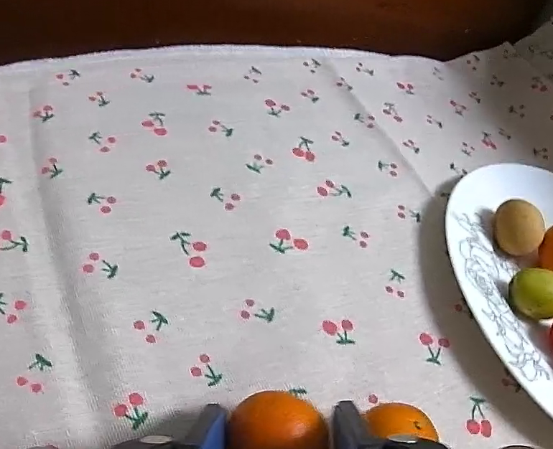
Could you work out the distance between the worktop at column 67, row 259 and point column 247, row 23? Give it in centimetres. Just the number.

23.3

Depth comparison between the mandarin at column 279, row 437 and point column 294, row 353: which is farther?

point column 294, row 353

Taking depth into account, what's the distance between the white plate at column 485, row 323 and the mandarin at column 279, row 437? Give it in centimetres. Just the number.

11.4

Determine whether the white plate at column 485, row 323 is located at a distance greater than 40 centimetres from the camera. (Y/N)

N

